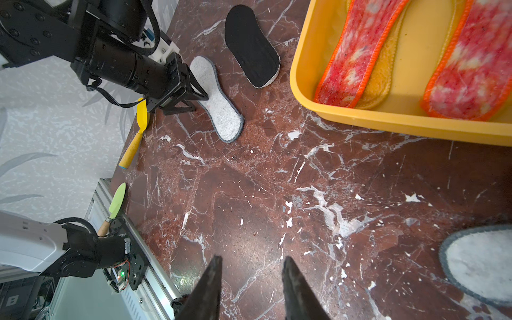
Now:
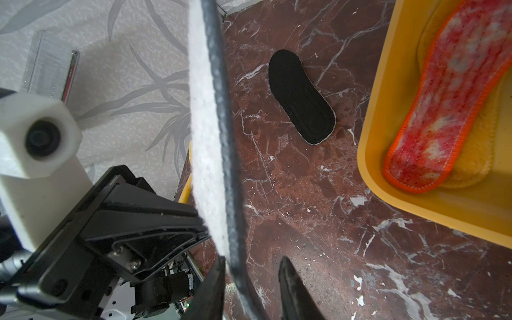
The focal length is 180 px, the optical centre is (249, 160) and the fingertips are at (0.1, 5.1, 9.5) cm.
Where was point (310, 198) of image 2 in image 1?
[254, 139]
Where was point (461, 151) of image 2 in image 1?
[370, 76]
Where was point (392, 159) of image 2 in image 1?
[321, 89]
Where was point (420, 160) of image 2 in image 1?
[341, 86]
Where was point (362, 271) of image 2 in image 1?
[292, 195]
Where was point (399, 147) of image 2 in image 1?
[327, 77]
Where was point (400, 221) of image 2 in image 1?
[325, 146]
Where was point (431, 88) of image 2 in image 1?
[353, 26]
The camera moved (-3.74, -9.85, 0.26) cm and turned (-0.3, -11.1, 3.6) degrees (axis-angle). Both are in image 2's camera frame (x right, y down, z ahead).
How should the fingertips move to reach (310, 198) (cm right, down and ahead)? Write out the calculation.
Match in image 1: (254, 139)
Lens distortion: small, but non-square pixels can throw off triangulation
Estimated depth: about 31.0 cm
Right of the camera: about 10.4 cm
Down from the camera: about 6.0 cm
From the fingertips = (right, down, depth) - fingertips = (10.4, 6.0, 31.0) - (0.1, 5.1, 9.5) = (10.3, 0.9, 21.5) cm
Would the fingertips close on that exact spot? no
